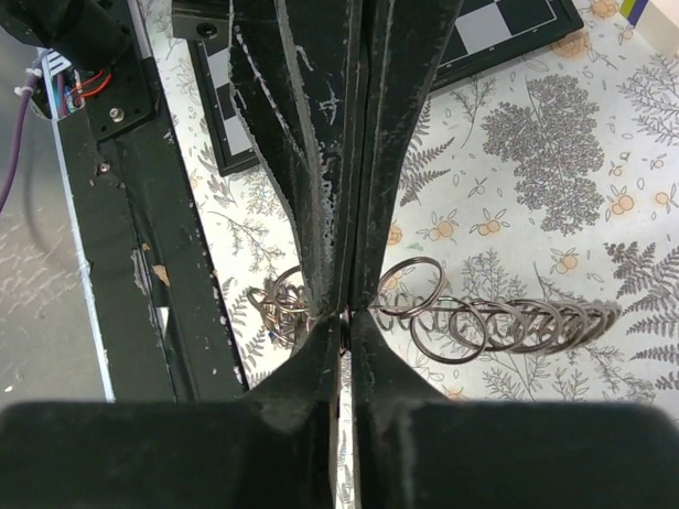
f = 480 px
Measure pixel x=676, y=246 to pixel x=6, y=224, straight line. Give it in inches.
24.0 in

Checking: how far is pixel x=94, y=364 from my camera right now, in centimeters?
43.4 cm

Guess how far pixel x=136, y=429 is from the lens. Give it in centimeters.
3.3 cm

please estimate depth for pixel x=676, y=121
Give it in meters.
0.348 m

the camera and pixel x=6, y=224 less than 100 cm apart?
Yes

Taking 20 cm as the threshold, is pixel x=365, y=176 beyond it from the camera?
No

